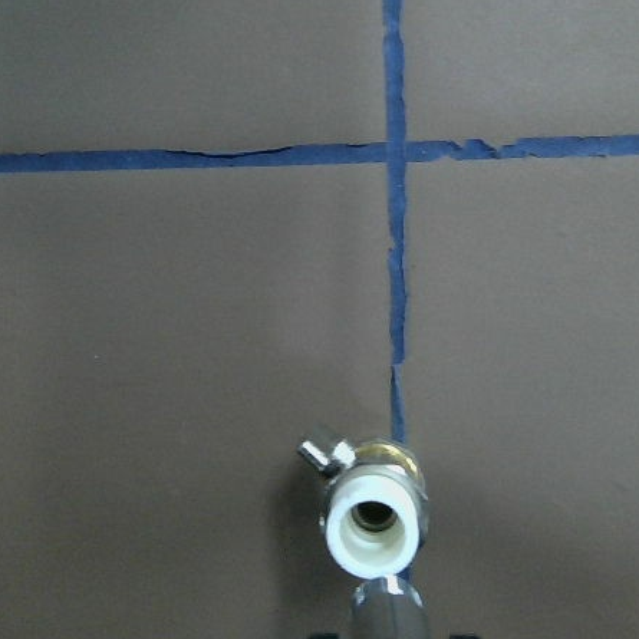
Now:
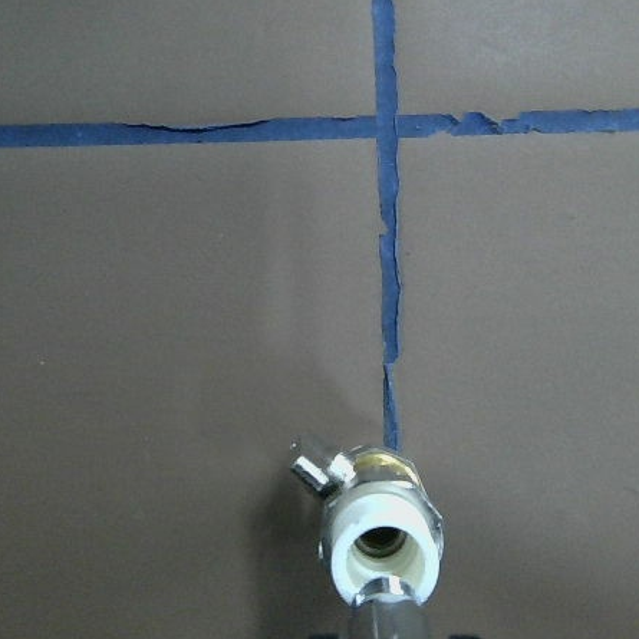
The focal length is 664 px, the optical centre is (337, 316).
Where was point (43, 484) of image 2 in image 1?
[95, 462]
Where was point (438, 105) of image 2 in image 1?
[443, 133]
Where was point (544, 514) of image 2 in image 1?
[535, 504]
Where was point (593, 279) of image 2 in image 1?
[584, 290]
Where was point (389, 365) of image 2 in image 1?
[396, 366]
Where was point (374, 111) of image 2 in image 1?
[384, 138]
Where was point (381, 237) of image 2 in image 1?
[390, 251]
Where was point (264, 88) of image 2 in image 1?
[288, 119]
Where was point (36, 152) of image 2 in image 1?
[93, 176]
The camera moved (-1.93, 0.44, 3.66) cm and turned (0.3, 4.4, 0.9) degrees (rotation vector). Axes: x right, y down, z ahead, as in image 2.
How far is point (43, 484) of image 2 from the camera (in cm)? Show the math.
Match in image 1: (95, 462)
Lens distortion: small
Corrected for the turn = (95, 462) rotated by (-0.3, -4.4, -0.9) degrees = (38, 475)
Disparity in y = 475 - 484 = -9 px, too small to triangulate
Depth ≈ 29.5 cm
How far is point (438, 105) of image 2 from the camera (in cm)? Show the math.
Match in image 1: (443, 133)
Lens distortion: small
Corrected for the turn = (443, 133) rotated by (-0.3, -4.4, -0.9) degrees = (388, 137)
Disparity in x = 388 - 438 = -50 px
Pixels from centre = 388 - 337 = 51 px
Depth = (focal length * move right - pixels from centre * move ahead) / disparity = (664 * (-1.93) - 51 * 3.66) / (-50) = (-1281.52 - 186.66) / (-50) = -1468.18 / (-50) = 29.4 cm
